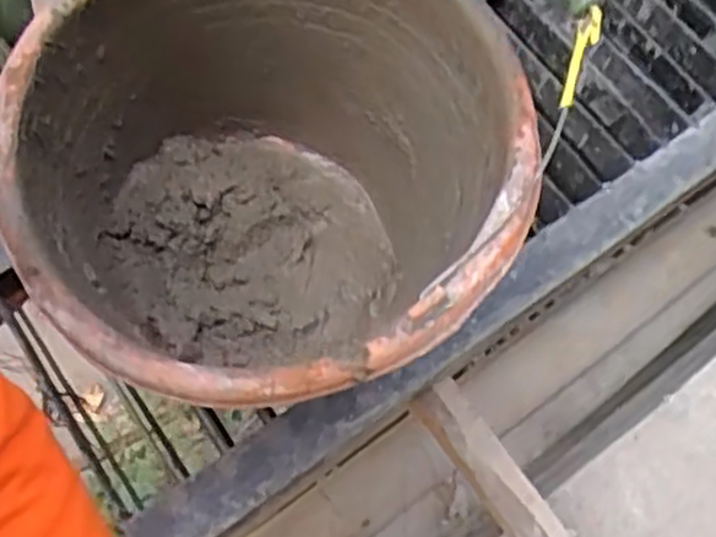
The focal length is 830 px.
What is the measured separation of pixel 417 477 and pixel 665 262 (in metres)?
0.357

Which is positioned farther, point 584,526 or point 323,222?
point 584,526

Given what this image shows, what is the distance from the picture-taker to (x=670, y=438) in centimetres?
73.0

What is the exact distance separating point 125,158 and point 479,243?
26.7 centimetres

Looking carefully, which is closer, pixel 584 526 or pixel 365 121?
pixel 365 121

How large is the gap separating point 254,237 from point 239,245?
0.63 inches

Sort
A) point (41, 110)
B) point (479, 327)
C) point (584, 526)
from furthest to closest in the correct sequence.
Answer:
point (584, 526) > point (479, 327) > point (41, 110)

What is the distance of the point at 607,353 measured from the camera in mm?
933

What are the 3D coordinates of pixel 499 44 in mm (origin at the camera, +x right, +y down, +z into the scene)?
(77, -122, 451)

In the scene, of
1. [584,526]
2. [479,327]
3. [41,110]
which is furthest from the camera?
[584,526]

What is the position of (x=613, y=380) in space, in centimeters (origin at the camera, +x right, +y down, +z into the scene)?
(28.2, 12.3, 95.0)

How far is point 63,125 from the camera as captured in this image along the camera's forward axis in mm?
449

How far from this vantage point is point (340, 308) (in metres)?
0.527

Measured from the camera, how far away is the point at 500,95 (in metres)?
0.455

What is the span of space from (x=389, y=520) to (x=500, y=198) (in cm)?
53.0

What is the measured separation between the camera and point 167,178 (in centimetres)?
54.9

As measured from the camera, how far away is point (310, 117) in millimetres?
598

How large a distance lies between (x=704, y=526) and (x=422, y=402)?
0.257 metres

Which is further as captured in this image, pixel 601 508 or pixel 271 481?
pixel 601 508

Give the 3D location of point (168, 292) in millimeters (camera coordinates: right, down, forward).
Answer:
(-122, 15, 530)

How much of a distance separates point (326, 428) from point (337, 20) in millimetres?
264

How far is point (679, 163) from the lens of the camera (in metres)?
0.669

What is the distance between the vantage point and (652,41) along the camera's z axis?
73.1 cm
